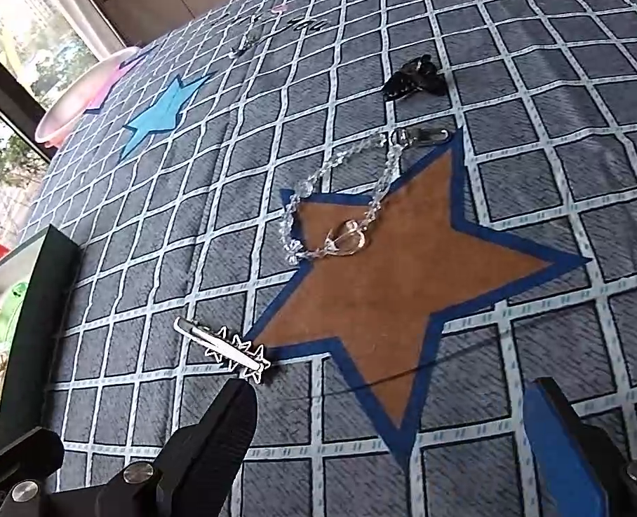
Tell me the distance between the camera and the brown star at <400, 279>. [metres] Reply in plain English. Approximately 0.183 m.
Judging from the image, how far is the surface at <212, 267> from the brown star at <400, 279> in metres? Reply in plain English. That's roughly 0.113 m.
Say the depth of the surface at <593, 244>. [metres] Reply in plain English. Approximately 0.148 m.
